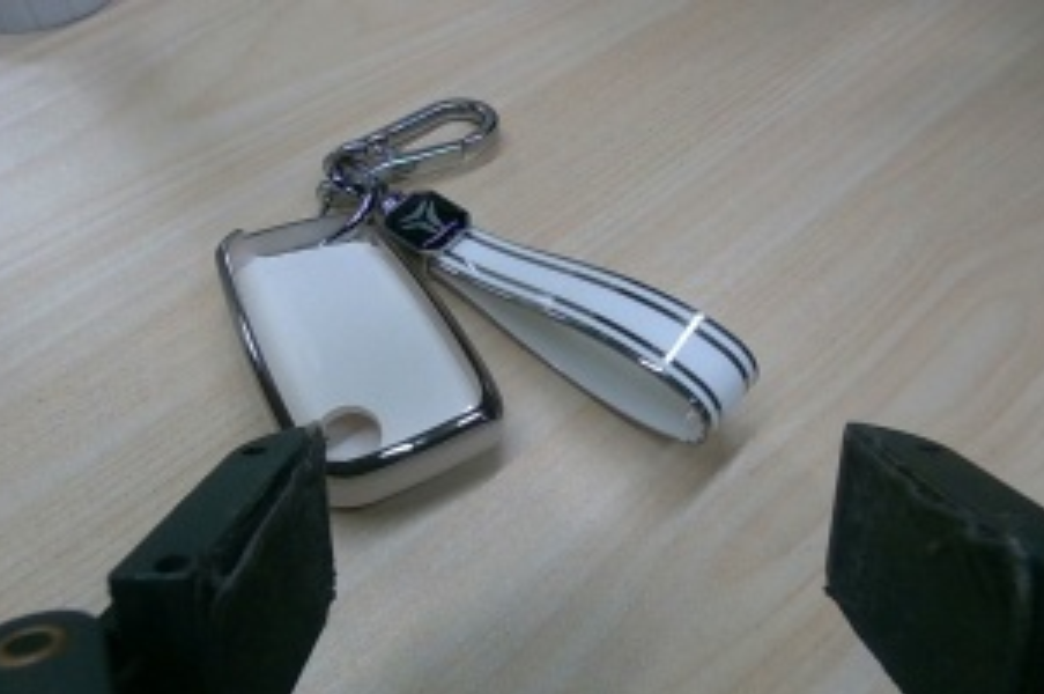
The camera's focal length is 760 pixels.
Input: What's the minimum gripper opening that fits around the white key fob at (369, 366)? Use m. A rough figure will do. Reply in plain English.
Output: Around 0.04 m across.
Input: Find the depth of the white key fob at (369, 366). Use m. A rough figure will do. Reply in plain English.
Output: Somewhere near 0.14 m.
